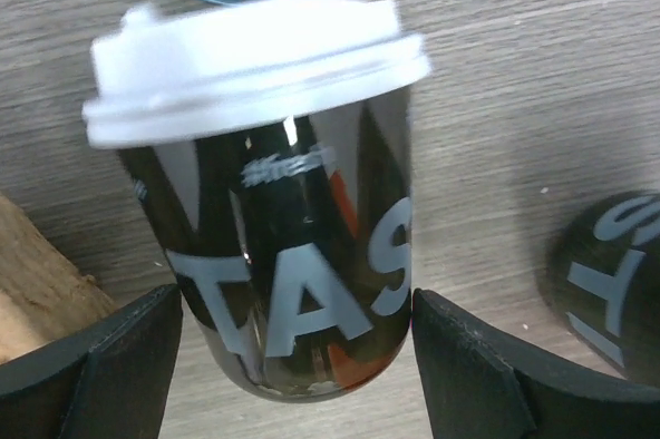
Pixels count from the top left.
<question>The gripper needs to line up with the black cup at [659, 283]; what side-to-side move does that take, in cm? Answer in a sentence.</question>
<answer>That's 9.9 cm right.</answer>
